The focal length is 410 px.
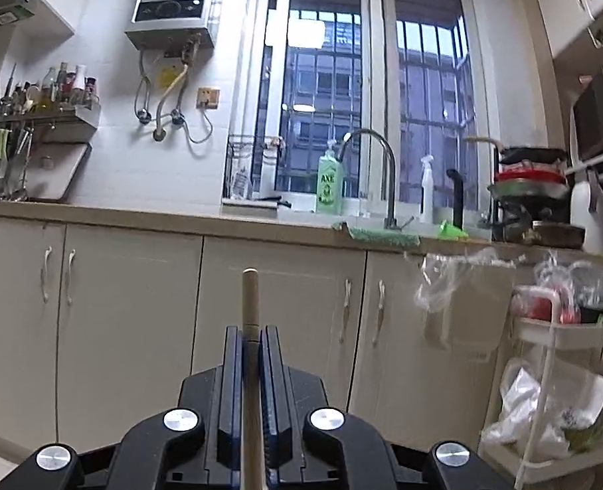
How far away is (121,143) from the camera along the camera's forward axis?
150.1cm

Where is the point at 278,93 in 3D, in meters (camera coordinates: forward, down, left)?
(1.643, -0.635, 0.085)

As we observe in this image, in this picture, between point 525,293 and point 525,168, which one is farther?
point 525,168

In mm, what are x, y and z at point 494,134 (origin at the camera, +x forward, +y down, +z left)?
(1579, -461, -842)

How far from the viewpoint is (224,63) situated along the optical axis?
1541 mm

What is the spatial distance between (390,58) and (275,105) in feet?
1.881

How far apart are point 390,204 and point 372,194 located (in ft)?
0.685

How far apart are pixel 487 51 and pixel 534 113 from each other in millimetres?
366

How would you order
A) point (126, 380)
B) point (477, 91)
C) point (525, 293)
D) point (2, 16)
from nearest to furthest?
point (525, 293) < point (126, 380) < point (2, 16) < point (477, 91)

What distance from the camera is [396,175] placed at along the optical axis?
1.629 metres

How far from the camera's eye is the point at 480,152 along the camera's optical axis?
163.4 cm

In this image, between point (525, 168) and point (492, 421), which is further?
point (525, 168)

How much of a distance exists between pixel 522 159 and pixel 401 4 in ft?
3.288

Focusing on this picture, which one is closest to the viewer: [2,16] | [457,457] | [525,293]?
[457,457]

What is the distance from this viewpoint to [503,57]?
5.123 feet

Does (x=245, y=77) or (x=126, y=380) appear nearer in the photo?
(x=126, y=380)

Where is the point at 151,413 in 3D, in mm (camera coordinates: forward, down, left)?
(900, 420, 357)

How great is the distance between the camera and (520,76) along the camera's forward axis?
1546 millimetres

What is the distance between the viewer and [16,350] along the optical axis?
2.947 feet

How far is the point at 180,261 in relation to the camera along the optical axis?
36.08 inches

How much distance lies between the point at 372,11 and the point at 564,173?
1.123 metres

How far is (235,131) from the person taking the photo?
1552 millimetres

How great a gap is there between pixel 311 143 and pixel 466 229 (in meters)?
0.723
